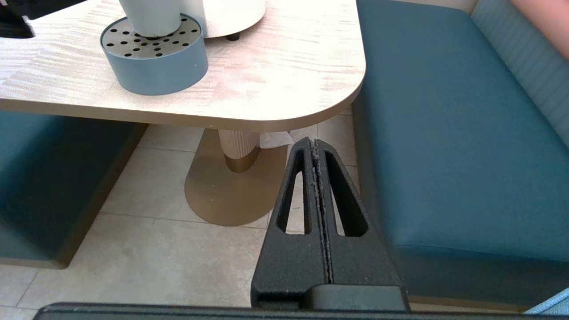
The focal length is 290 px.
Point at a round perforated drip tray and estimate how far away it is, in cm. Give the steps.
Location: (125, 43)
Edges: (101, 40), (199, 35)
Span in pixels = √((199 − 101)² + (40 − 35)²) = 98 px
Real span ≈ 11.6 cm
Depth = focal length × real span / span in pixels = 290 × 11.6 / 98 = 34.3 cm
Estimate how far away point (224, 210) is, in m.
1.06
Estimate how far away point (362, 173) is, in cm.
90.4
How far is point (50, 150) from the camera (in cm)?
75.1
